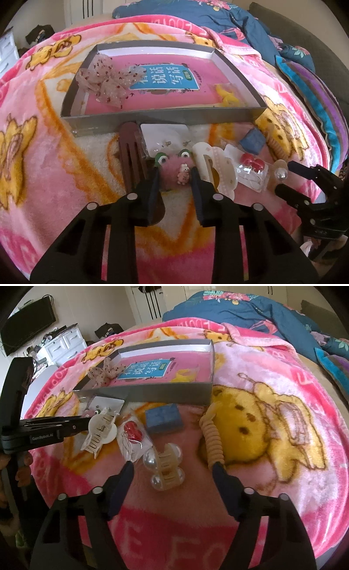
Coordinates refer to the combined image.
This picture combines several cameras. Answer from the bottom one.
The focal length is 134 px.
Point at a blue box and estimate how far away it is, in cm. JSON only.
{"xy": [165, 420], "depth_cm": 15.6}
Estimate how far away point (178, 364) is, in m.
0.276
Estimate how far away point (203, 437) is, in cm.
15.8
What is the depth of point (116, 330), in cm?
161.0
